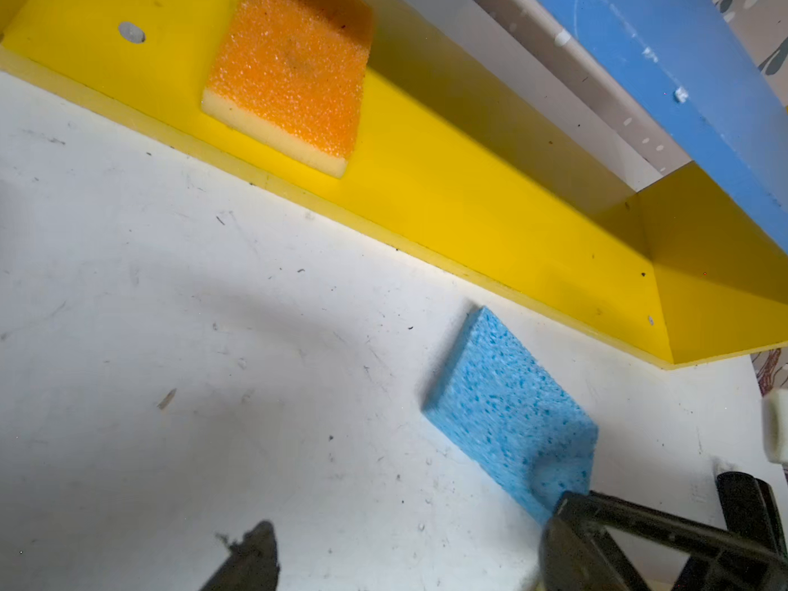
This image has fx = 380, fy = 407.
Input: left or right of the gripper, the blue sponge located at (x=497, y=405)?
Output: right
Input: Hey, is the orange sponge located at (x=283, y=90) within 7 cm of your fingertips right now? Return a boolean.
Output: False
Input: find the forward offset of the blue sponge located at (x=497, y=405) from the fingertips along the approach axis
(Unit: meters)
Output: 0.11
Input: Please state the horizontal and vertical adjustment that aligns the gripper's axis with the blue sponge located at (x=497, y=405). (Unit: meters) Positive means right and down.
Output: [0.05, 0.05]
